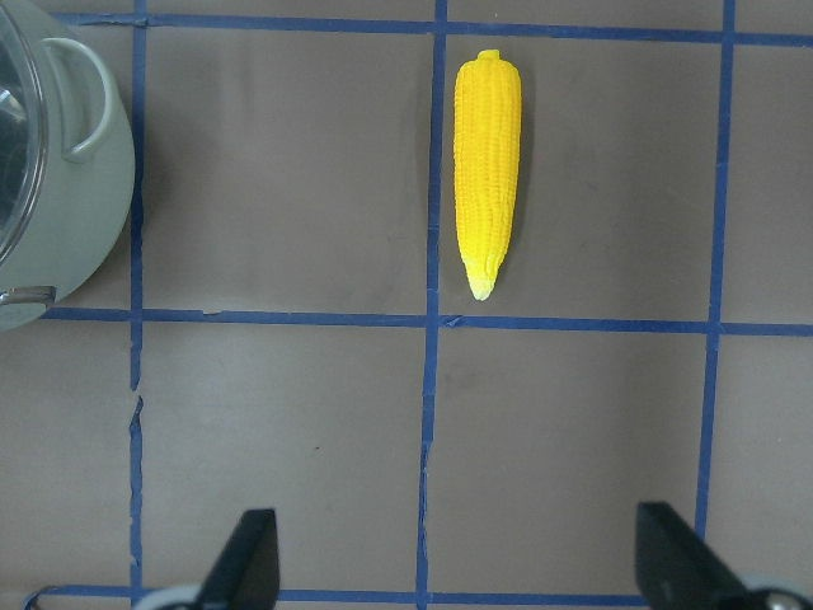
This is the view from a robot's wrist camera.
how far is the corn at (487, 88) off the gripper centerline, left or right? I need it in m.

0.043 m to the right.

Up or down from the gripper's aim in the wrist cam: how far to the corn at (487, 88)? I need it in m.

0.190 m up.

Please say whether the pot at (66, 139) lies to the right of the robot's hand.

No.

From the tips of the fingers, how far forward along the approach axis is the pot at (66, 139)? I need it in m.

0.211 m.

Work out how far left or right the lid at (23, 85) is from the claw. I need it in m.

0.241 m to the left.

